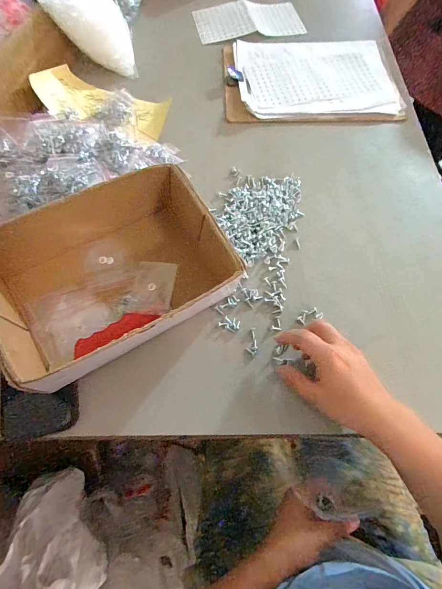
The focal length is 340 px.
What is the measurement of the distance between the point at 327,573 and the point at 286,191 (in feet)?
1.610

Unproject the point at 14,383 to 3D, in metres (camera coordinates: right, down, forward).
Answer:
(-0.186, 0.080, 0.302)

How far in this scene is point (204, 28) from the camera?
2.392 ft

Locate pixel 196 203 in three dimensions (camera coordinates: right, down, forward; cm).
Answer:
(-2.8, -10.5, 38.9)

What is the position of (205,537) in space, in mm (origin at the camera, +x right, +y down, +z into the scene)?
(-22, 347, 481)

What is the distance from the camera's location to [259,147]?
1.846 feet

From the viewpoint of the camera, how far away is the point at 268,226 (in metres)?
0.490

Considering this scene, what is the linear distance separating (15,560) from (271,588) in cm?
48.8

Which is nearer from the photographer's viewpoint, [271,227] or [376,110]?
[271,227]

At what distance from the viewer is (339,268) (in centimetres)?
46.6

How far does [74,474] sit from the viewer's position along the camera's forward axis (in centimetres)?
61.2

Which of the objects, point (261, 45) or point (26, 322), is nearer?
point (26, 322)

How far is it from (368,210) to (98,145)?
16.51 inches

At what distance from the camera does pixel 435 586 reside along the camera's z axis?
0.430 metres

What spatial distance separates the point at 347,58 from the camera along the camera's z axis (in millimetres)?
670

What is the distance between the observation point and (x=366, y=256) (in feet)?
1.542

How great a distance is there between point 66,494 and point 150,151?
0.601 meters

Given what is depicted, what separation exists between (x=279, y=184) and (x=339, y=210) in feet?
0.330

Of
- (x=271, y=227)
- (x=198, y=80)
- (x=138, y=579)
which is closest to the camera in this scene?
(x=271, y=227)

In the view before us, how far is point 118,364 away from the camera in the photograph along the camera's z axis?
41.0 centimetres

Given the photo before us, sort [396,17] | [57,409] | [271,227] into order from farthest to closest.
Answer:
[396,17] > [271,227] > [57,409]

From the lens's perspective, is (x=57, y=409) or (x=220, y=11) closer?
(x=57, y=409)

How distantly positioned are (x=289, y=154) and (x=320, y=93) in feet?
0.611
